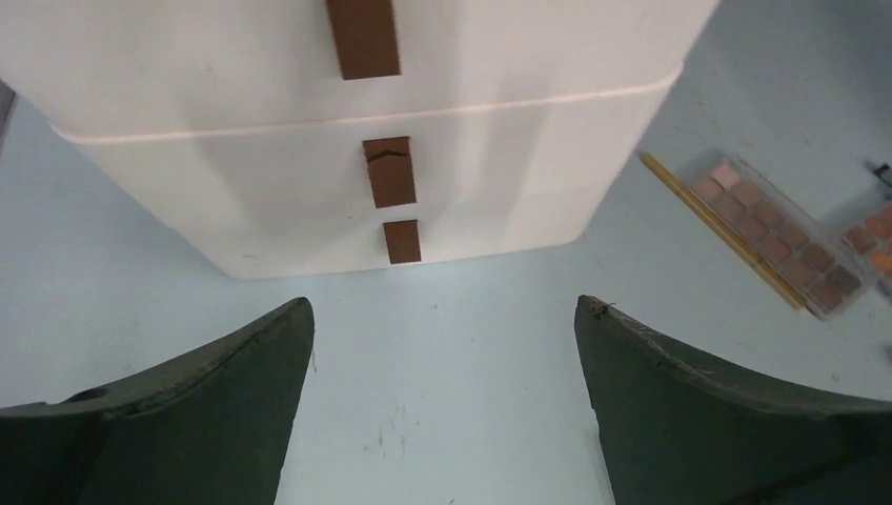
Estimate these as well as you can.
what's the forward distance to the gold pencil at (x=726, y=234) from the fingertips along the approach axis
A. 33 mm
B. 67 mm
C. 16 mm
D. 138 mm
-> D. 138 mm
Lateral shift needed to align the end effector with the brown drawer handle at (x=366, y=37)?
A. left 23 mm
B. right 23 mm
-> A. left 23 mm
From the tips of the fingers, how far forward along the approach axis is the brown drawer handle at (x=366, y=37)?
A. 57 mm
B. 41 mm
-> A. 57 mm
